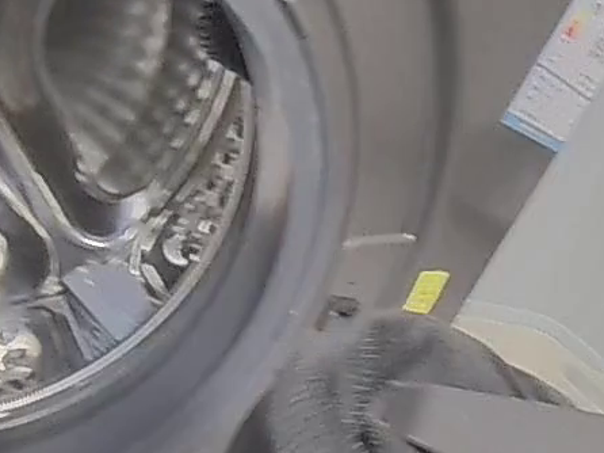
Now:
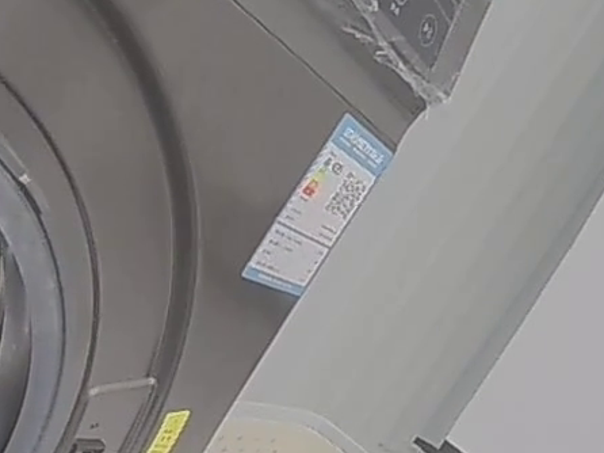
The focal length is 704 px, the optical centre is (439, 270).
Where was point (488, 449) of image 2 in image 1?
out of view
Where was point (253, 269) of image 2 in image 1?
[513, 116]
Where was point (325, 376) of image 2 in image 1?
[553, 287]
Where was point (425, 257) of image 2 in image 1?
out of view
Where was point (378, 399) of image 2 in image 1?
out of view
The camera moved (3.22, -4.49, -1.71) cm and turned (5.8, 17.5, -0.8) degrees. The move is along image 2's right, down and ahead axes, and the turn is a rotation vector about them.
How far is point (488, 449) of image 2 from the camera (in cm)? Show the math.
Match in image 1: out of view, so can't triangulate
Depth ~ 255.1 cm
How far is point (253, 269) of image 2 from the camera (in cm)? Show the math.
Match in image 1: (513, 116)
Lens distortion: small
Without the rotation = (513, 116) rotated by (-5.8, -17.5, 0.8) degrees = (298, 188)
Shift in y = 188 - 269 = -81 px
Pixels from centre = 188 - 270 = -82 px
Depth = (focal length * move down - pixels from centre * move ahead) / shift = (704 * (-4.49) - (-82) * (-1.71)) / (-81) = (-3160.96 - 140.22) / (-81) = -3301.18 / (-81) = 40.8 cm
